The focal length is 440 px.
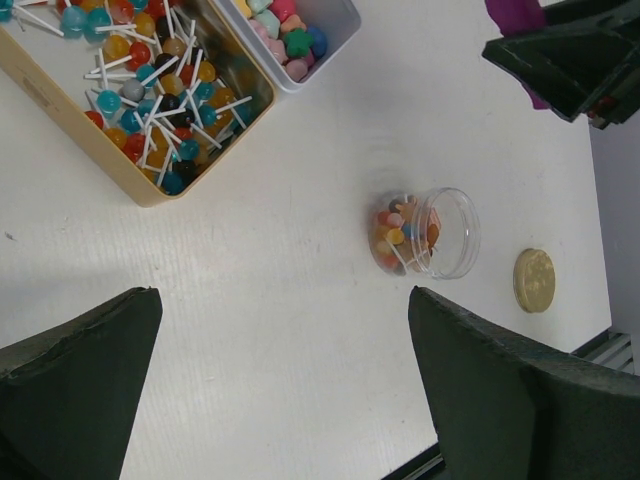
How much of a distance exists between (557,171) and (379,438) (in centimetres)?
46.2

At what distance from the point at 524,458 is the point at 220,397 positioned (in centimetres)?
26.9

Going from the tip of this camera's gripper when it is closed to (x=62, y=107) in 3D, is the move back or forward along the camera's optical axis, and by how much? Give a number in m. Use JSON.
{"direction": "forward", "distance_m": 0.083}

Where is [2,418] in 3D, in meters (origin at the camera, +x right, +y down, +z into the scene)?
(-0.051, 0.029, 0.065)

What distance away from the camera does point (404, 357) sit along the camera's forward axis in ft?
1.423

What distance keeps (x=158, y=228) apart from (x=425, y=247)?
219 mm

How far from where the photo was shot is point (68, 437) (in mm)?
85

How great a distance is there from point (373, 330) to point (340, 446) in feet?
0.347

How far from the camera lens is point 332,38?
1.164 feet

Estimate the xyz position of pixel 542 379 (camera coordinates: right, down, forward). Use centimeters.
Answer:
(3.7, 2.4, 7.6)

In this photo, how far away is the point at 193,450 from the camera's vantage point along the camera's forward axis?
297mm

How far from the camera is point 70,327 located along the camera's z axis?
99 mm

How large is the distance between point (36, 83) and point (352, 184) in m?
0.258

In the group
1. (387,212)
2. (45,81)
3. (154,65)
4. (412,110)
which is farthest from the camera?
(412,110)

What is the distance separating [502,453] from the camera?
0.285 ft

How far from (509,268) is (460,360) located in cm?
49.2

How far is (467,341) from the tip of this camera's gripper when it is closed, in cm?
6.6

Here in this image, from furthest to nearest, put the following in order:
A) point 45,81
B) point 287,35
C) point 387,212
1. point 387,212
2. point 287,35
3. point 45,81

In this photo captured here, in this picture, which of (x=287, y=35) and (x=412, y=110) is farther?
(x=412, y=110)

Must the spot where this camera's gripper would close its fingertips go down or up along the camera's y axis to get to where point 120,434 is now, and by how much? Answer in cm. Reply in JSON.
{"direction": "down", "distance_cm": 3.3}

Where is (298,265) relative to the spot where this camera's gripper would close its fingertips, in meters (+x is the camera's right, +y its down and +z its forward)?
(-0.005, 0.001, 0.213)

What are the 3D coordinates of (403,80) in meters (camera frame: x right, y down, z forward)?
(0.085, -0.163, 0.453)

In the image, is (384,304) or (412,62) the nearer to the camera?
(384,304)

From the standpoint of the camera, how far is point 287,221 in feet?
1.170

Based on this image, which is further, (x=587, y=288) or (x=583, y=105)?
(x=587, y=288)

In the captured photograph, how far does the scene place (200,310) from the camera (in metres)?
0.306

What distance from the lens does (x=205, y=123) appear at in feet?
0.975
